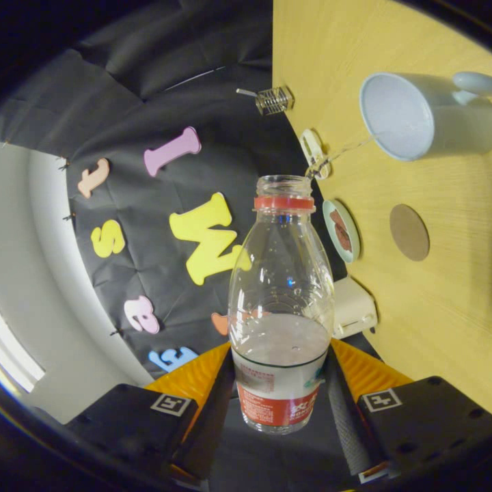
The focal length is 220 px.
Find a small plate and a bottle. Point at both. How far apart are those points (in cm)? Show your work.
Small plate: at (338, 219), depth: about 58.1 cm
Bottle: at (280, 305), depth: about 9.5 cm
Difference in the image plane: about 21.3 cm
Depth difference = 58.1 - 9.5 = 48.6 cm
Distance = sqrt(difference in the image plane^2 + depth difference^2) = sqrt(21.3^2 + 48.6^2) = 53.1 cm
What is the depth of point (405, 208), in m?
0.303
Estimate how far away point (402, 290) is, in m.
0.401
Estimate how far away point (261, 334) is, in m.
0.096
